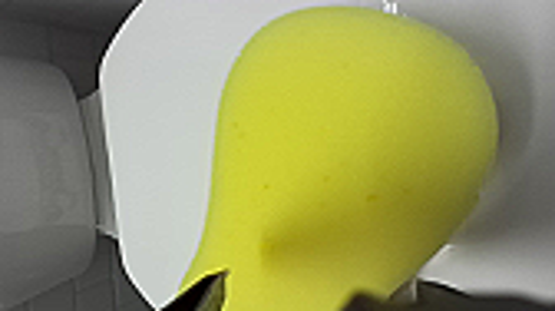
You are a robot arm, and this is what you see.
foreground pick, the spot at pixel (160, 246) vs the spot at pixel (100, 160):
spot at pixel (160, 246)
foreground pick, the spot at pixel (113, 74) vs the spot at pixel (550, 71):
spot at pixel (550, 71)
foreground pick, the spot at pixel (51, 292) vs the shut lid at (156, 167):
shut lid at (156, 167)
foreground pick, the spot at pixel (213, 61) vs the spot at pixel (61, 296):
spot at pixel (213, 61)
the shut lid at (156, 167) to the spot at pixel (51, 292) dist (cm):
47.5
